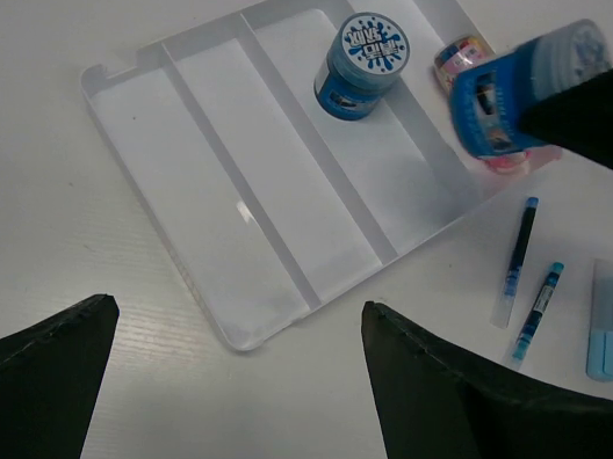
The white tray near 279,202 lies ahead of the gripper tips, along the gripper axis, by 21.4cm.
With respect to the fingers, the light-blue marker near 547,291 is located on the right.
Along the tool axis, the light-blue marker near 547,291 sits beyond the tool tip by 16.8cm.
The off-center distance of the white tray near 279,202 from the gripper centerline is 2.6cm to the right.
